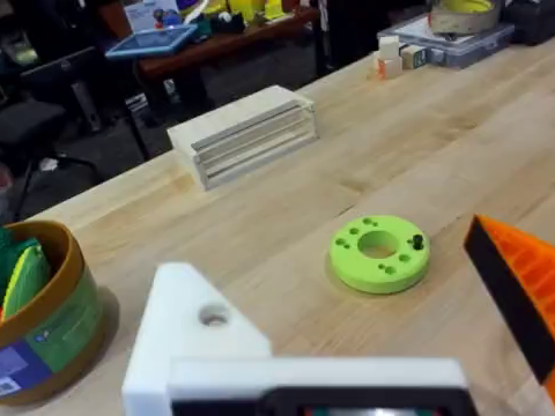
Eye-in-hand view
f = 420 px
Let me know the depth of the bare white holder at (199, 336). Roughly 0.103 metres.
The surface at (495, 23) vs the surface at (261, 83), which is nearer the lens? The surface at (495, 23).
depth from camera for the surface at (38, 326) Roughly 0.303 metres.
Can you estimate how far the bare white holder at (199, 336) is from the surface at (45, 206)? Roughly 2.591 metres.
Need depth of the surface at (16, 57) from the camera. Roughly 3.155 metres.
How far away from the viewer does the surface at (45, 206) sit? Roughly 2.351 metres.
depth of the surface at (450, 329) Roughly 0.327 metres.
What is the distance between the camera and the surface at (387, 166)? Roughly 0.512 metres.
